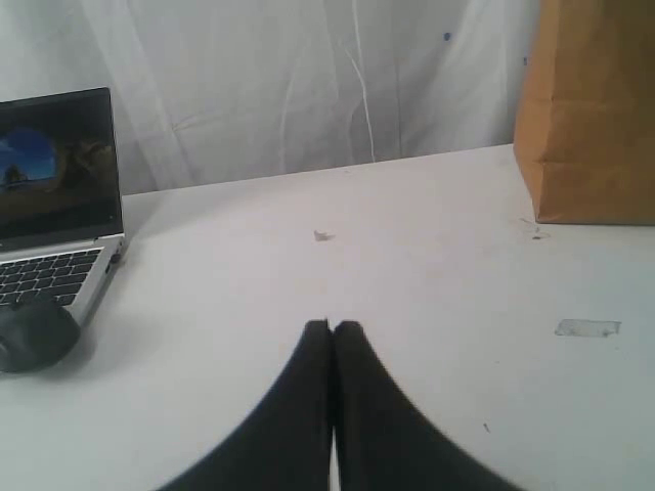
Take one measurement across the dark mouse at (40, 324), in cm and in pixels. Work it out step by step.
Actual size ~ 7.3 cm
Edge pixels: (40, 293), (40, 369)
Apparent size = 369 - 293 = 76 px
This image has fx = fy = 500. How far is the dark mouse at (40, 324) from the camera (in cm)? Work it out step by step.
Distance from the camera = focal length * actual size / apparent size = 500 * 7.3 / 76 = 48.0 cm
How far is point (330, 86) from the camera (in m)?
0.786
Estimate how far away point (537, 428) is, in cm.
34.7
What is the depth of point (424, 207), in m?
0.626
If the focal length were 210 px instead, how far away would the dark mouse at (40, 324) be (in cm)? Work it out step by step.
Distance from the camera = focal length * actual size / apparent size = 210 * 7.3 / 76 = 20.2 cm
